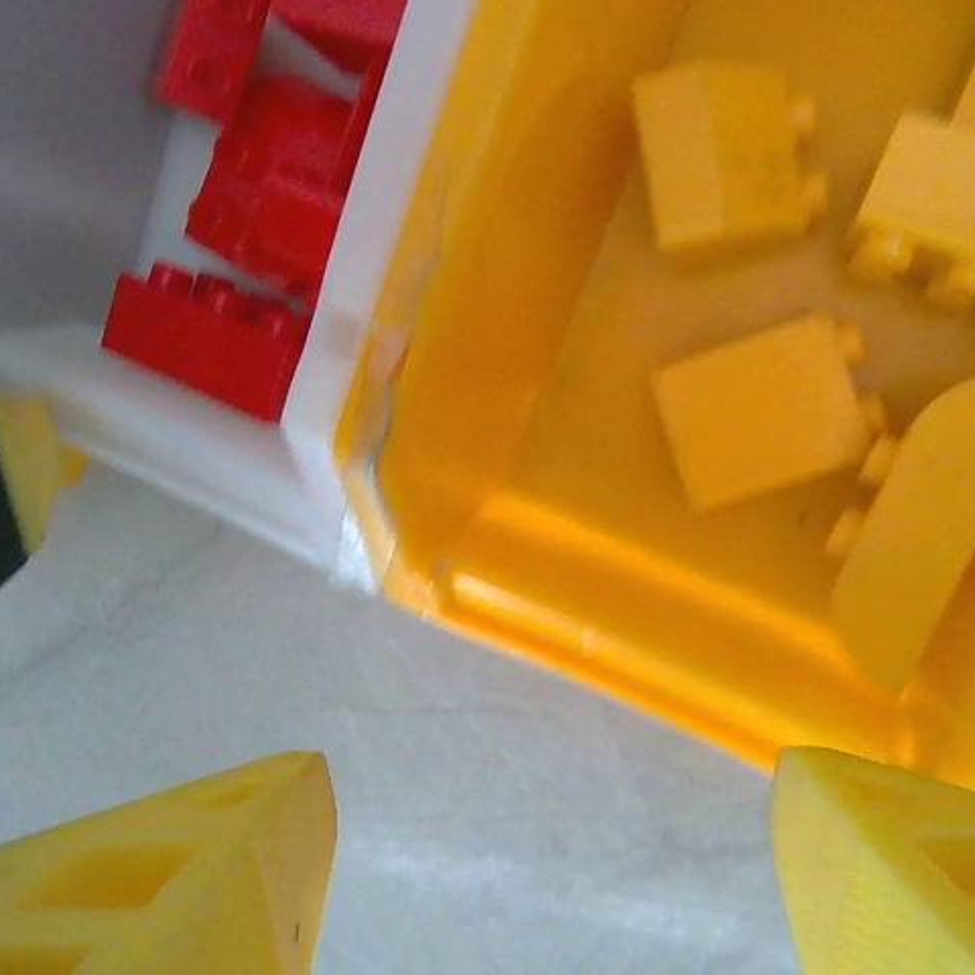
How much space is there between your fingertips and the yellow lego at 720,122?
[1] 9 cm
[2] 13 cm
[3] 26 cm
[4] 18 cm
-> [2]
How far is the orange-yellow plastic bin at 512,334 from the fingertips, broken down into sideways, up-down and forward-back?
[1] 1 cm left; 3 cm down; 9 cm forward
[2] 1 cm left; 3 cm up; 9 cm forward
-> [2]
